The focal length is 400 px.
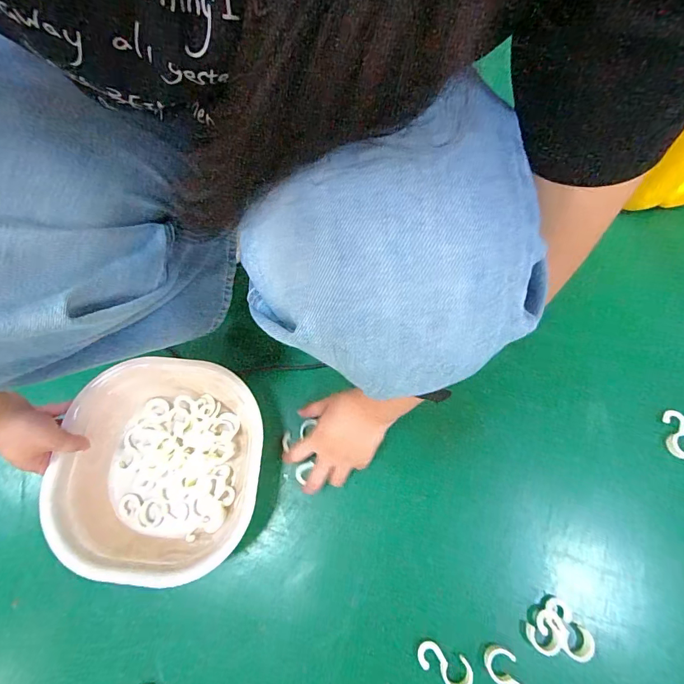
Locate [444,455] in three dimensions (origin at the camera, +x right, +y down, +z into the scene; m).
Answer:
(0.134, 0.150, 0.557)

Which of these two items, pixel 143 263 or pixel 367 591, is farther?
pixel 367 591

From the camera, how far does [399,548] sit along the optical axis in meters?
0.518

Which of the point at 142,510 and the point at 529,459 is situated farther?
the point at 529,459

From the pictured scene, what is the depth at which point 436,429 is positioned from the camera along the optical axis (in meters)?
0.566

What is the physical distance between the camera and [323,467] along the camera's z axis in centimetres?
49.4

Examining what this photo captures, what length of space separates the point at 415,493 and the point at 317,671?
22.1 centimetres

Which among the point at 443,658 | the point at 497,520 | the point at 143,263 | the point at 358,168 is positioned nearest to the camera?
the point at 358,168

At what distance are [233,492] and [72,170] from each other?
415 millimetres

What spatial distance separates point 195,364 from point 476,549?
416 mm

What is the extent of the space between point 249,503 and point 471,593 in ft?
0.922

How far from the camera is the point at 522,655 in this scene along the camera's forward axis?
473mm

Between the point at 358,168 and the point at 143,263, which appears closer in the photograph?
the point at 358,168

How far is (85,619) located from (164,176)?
0.533 meters

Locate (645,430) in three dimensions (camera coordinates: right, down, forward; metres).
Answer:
(0.409, 0.117, 0.586)

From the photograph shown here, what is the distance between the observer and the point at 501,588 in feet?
1.644

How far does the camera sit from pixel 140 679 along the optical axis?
0.461 metres

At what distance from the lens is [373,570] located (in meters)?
0.508

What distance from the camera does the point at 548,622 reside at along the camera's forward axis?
48.4cm

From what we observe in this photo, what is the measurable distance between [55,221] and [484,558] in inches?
21.97

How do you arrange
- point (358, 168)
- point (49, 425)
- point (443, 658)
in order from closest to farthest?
point (358, 168), point (49, 425), point (443, 658)

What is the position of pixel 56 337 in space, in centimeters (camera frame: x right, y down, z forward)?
(-18.3, -0.3, 24.2)

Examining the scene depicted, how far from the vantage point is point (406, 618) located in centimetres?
49.0
